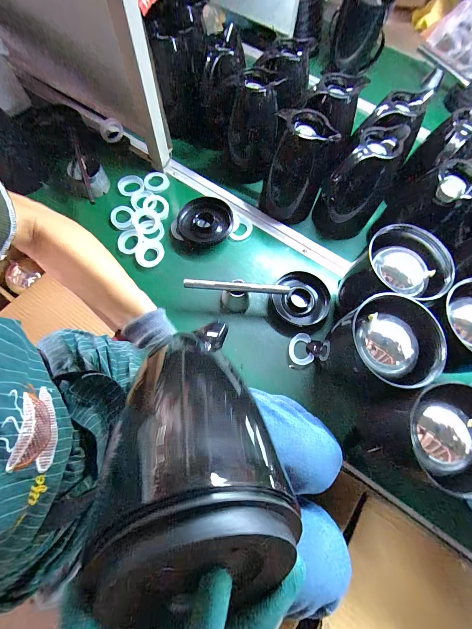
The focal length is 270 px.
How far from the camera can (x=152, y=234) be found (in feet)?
2.05

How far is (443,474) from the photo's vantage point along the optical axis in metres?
0.35

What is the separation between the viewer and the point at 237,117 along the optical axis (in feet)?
2.09

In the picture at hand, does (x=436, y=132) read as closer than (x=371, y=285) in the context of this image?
No

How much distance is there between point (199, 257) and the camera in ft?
1.96

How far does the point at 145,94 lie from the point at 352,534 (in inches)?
32.69

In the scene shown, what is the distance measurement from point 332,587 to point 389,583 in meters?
0.17

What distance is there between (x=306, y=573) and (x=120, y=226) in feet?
2.22

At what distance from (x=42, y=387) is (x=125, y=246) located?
39.5cm

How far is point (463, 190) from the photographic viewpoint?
18.78 inches

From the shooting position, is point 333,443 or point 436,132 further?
point 436,132

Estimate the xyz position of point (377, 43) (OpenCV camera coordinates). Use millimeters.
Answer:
(422, -812, 820)

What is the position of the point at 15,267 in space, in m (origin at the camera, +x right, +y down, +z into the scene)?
(-0.530, -0.113, 0.657)

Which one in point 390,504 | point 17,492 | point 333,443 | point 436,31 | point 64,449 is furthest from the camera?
point 436,31

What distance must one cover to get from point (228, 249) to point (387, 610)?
2.129 feet

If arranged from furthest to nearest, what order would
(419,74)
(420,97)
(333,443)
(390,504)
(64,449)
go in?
(419,74)
(420,97)
(390,504)
(333,443)
(64,449)

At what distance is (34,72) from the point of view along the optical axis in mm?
756

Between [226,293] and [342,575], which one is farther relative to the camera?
[226,293]

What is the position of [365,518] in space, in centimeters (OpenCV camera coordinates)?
(20.2, 31.9, 42.8)

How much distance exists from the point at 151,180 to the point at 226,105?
0.24 metres

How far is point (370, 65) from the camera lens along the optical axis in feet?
2.91

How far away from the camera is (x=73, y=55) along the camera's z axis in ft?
2.04

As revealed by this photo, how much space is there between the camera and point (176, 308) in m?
0.55
